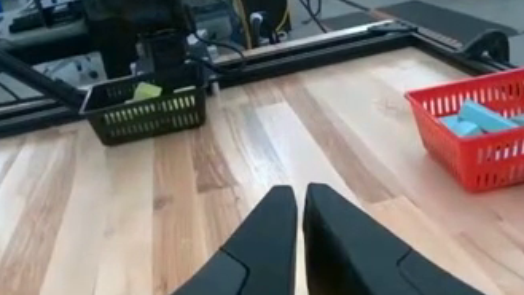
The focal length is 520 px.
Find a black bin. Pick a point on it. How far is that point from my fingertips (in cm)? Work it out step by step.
Where the fingertips would meet: pixel (301, 208), depth ≈ 10.9 cm
Black bin: pixel (125, 123), depth ≈ 61.6 cm
Forward = object depth − fingertip depth = 61.6 − 10.9 = 50.7 cm
Right of the fingertips ≈ -16.2 cm
Down from the fingertips ≈ -1.5 cm
Straight-line distance = √(forward² + right² + down²) = √(50.7² + (-16.2)² + (-1.5)²) = 53.2 cm
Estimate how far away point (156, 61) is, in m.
0.70
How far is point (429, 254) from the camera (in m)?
0.35
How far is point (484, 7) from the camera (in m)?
3.87
